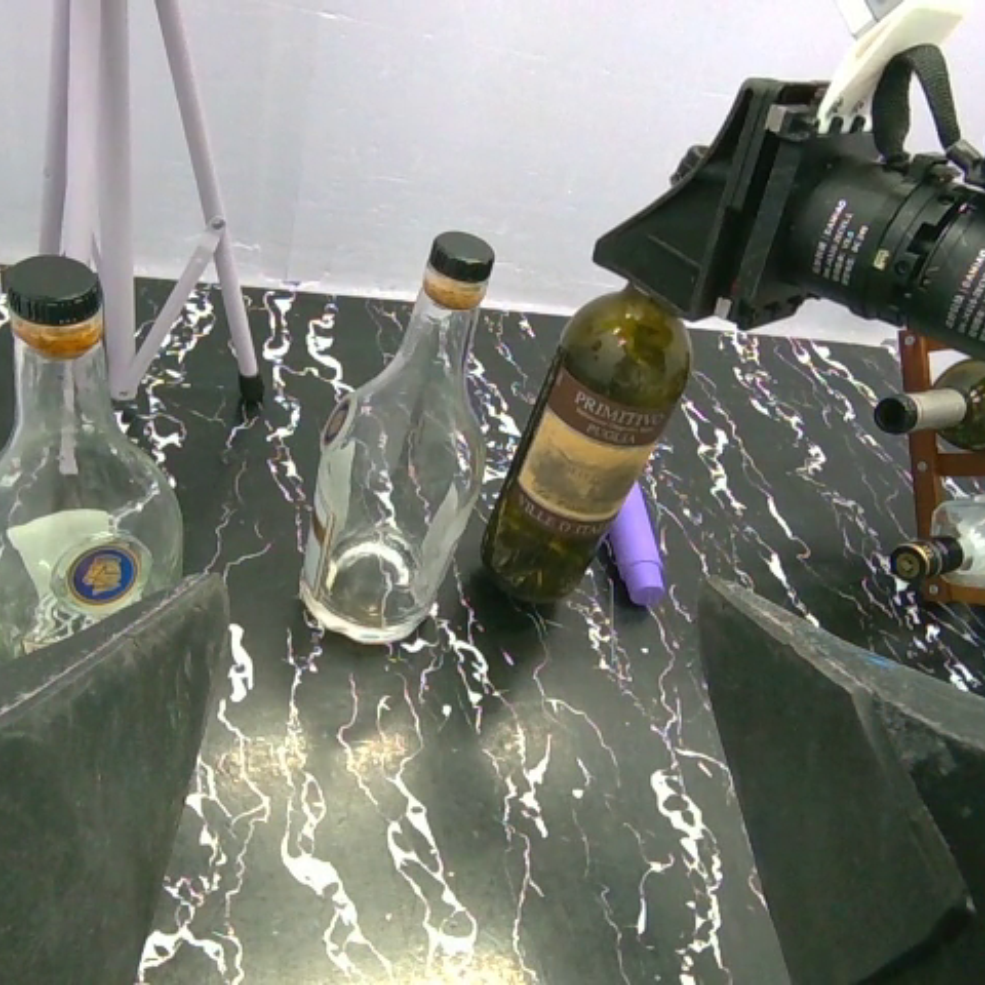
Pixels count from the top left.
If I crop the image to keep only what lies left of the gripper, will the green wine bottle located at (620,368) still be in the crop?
no

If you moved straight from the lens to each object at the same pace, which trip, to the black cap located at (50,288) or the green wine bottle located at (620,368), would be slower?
the green wine bottle

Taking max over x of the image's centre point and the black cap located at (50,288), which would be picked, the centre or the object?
the centre

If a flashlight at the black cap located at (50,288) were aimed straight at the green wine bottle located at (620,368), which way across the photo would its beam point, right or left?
right

